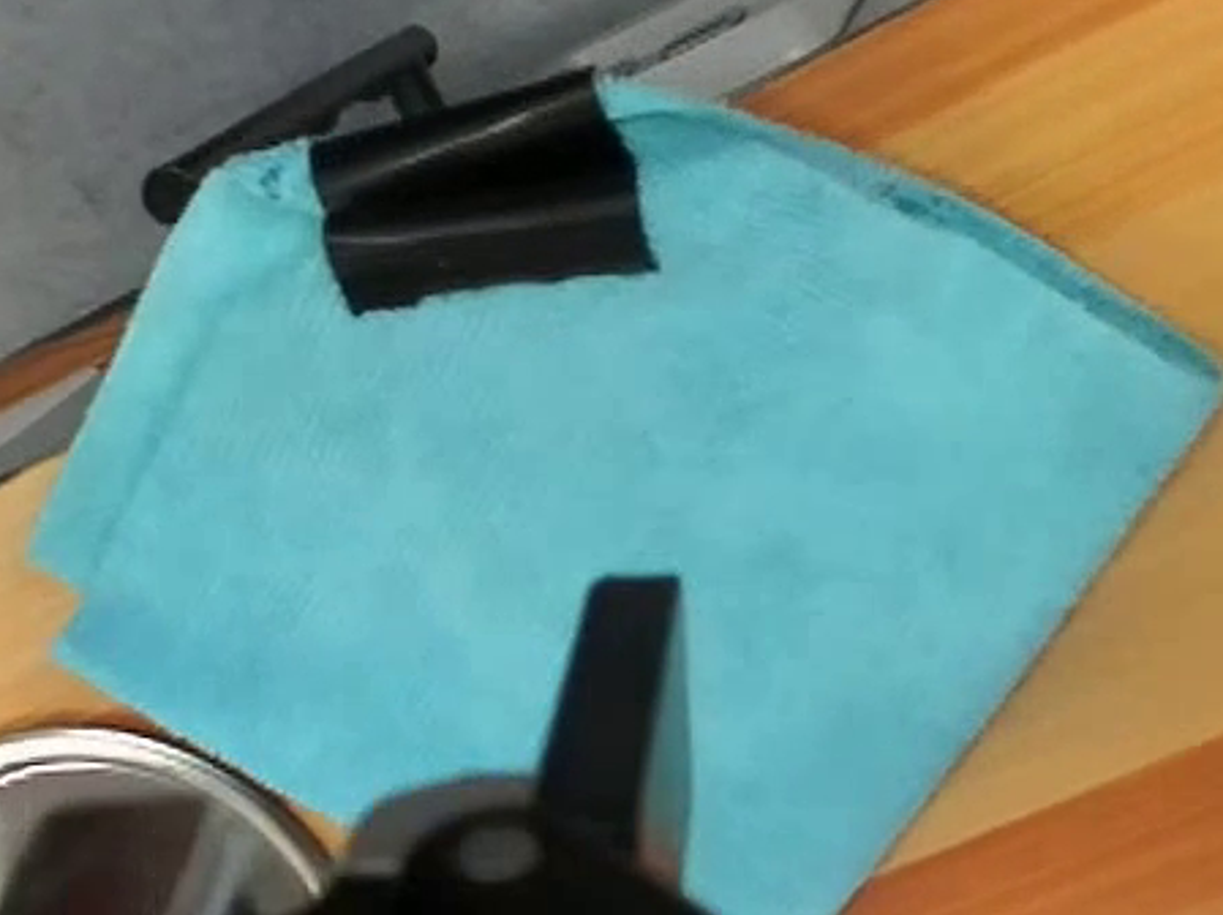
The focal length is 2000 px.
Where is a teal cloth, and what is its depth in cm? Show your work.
Pixel: (853, 423)
Edges: (158, 264), (1006, 688)
Span in pixels = √((1006 - 158)² + (688 - 264)²) = 948 px
Actual span ≈ 15.9 cm
Distance from the camera = focal length × actual span / span in pixels = 2000 × 15.9 / 948 = 33.5 cm
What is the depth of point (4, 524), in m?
0.362
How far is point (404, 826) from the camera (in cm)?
11.8
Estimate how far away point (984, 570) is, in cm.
33.6
